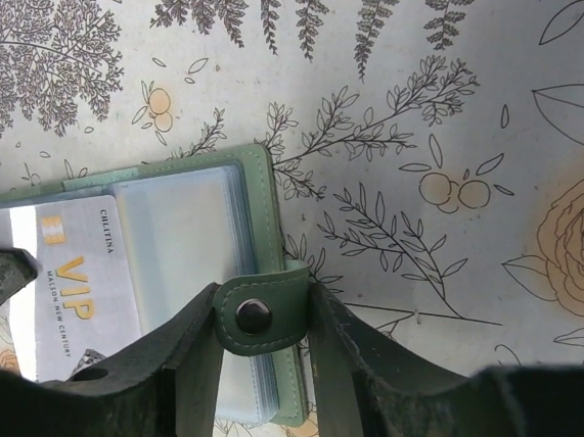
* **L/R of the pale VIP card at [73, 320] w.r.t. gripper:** left
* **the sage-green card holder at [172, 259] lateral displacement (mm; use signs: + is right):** -35
